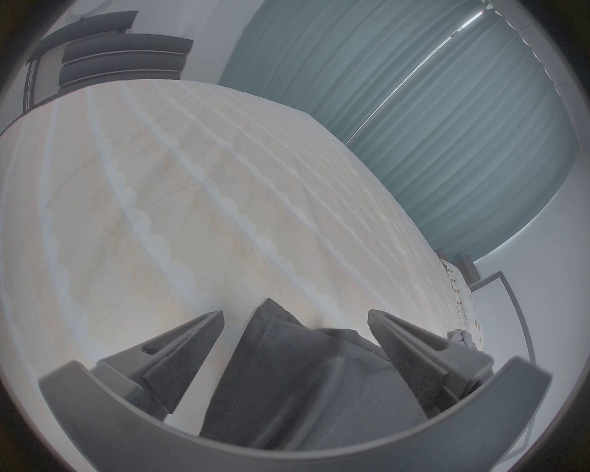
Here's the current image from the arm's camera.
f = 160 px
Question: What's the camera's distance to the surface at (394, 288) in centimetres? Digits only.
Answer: 24.9

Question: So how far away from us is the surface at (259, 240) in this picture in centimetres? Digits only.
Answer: 15.0

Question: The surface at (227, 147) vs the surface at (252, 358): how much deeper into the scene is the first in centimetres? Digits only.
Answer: 11.6

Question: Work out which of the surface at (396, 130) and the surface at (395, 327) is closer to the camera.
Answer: surface at (395, 327)

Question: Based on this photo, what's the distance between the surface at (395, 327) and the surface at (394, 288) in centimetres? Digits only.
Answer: 23.1

